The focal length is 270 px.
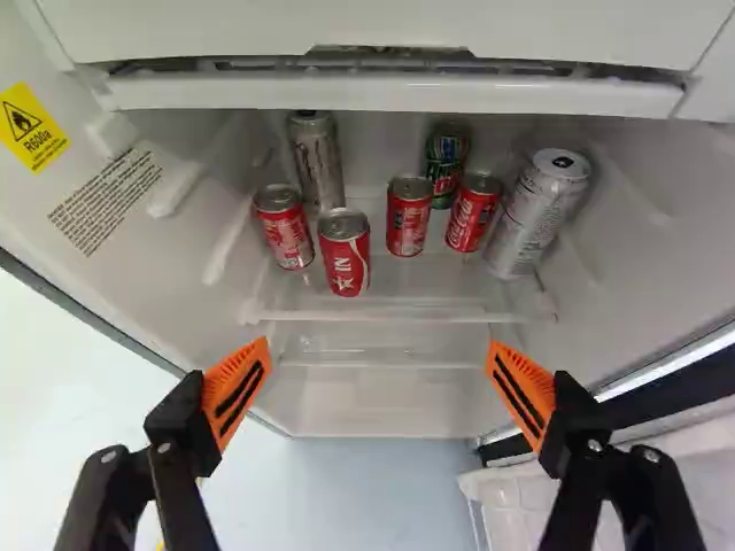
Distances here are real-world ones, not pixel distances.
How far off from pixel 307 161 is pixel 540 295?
0.353 metres

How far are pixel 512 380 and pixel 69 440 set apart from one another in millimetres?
919

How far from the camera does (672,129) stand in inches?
7.71

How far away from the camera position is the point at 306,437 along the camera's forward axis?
597 millimetres

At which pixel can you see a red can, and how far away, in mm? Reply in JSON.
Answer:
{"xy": [345, 260], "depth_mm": 301}

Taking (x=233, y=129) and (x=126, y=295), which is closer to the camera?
(x=126, y=295)

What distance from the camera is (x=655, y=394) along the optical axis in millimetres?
225

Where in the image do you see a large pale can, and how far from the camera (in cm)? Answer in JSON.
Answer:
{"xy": [534, 217], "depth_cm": 29.2}

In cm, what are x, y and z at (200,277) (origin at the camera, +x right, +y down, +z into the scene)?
(-17.4, -1.1, 26.5)

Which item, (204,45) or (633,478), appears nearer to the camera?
(633,478)

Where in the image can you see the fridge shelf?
[401, 311]

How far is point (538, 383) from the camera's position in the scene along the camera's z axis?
5.22 inches

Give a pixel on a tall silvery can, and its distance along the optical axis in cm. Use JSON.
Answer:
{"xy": [318, 161], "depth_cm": 36.0}

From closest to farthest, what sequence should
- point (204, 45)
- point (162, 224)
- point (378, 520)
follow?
point (204, 45), point (162, 224), point (378, 520)

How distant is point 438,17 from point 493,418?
58.7 centimetres

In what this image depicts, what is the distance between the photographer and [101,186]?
0.540ft

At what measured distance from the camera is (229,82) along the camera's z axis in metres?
0.149

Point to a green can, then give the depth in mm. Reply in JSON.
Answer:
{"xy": [446, 161], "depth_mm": 395}

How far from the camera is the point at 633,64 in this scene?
0.139 metres

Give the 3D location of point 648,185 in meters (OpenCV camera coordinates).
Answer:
(0.221, -0.085, 0.219)

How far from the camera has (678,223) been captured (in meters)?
0.197

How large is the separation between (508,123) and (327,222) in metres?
0.324
